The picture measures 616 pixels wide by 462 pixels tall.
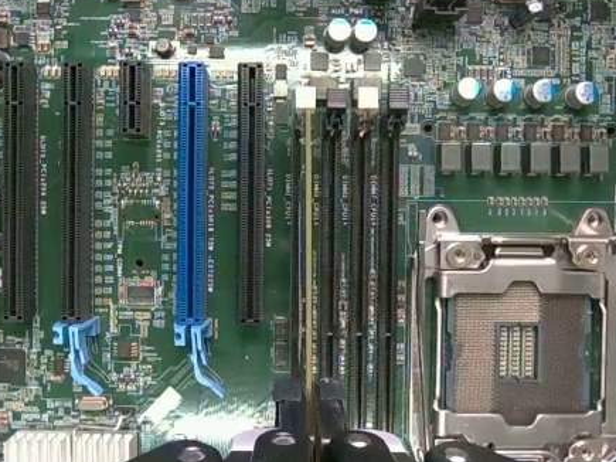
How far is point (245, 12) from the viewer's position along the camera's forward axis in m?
0.20

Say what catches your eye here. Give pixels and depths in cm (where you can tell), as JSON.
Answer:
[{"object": "motherboard", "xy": [164, 193], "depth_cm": 19.7}, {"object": "ram", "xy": [308, 294]}]

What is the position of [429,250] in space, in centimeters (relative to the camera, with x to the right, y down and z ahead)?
(4.3, 0.7, 20.1)

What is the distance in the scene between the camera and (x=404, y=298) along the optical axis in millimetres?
202

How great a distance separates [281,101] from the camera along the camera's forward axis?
0.648ft

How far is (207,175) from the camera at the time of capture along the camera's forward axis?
0.20 meters

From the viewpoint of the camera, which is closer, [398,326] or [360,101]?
[360,101]

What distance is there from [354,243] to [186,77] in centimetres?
8.2

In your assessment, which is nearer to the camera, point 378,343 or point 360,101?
point 360,101

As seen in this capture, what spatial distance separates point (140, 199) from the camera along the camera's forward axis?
7.73 inches

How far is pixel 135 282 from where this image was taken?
0.20m

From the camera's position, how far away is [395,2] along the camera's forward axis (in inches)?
7.85

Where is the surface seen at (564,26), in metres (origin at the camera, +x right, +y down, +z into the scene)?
(0.092, -0.074, 0.204)

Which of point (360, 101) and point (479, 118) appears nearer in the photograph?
point (360, 101)

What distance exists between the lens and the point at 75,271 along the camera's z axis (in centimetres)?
19.2

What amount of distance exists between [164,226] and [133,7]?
3.12 inches

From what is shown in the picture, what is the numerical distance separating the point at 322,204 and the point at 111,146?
78 millimetres

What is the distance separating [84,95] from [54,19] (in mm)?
31
